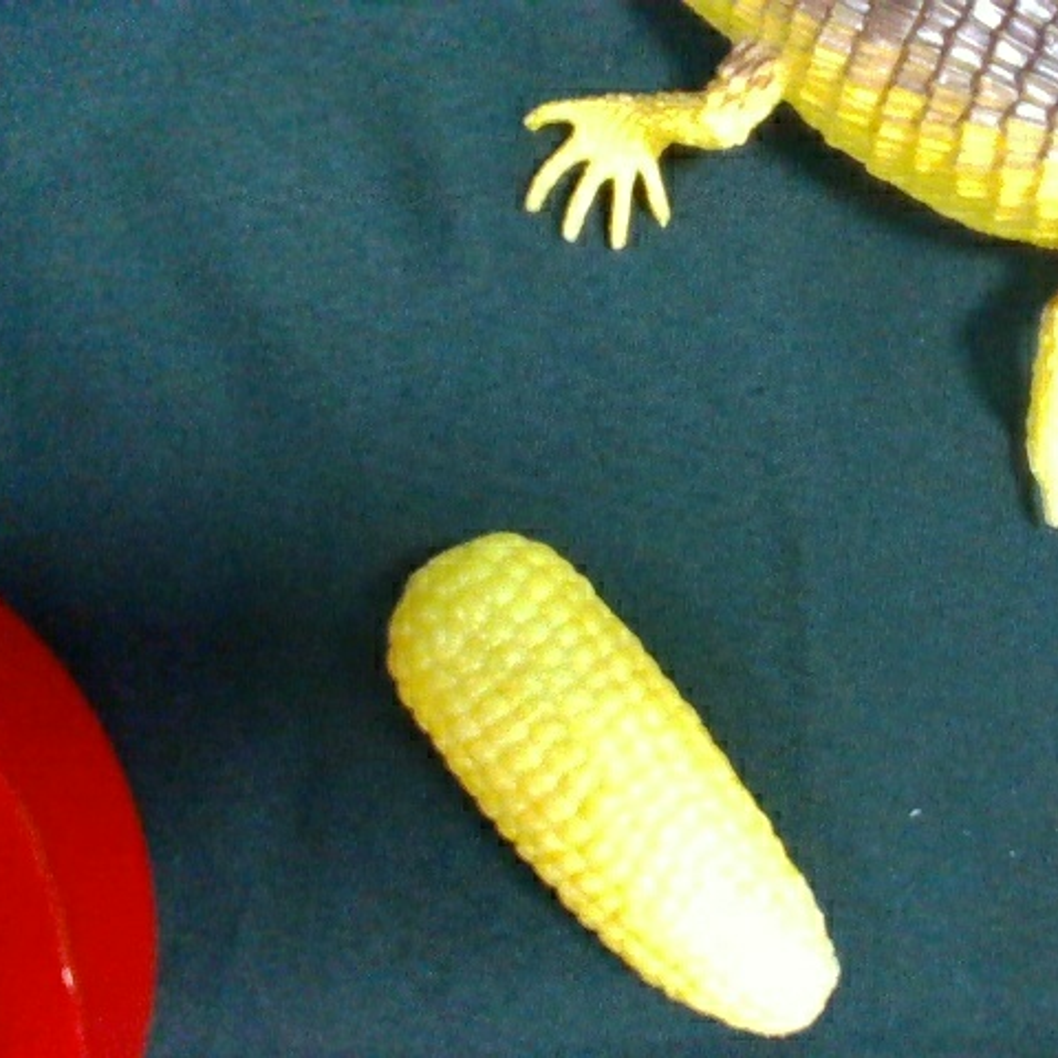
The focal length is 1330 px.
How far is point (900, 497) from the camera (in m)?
0.227
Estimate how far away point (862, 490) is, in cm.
22.7
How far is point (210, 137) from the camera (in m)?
0.228
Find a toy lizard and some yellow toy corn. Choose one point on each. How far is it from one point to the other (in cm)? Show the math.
Toy lizard: at (1030, 111), depth ≈ 19.6 cm
Yellow toy corn: at (611, 779), depth ≈ 19.9 cm
Gap across the image ≈ 11.5 cm
Depth gap = 19.9 − 19.6 = 0.3 cm
Distance = √(gap across the image² + depth gap²) = √(11.5² + 0.3²) = 11.5 cm
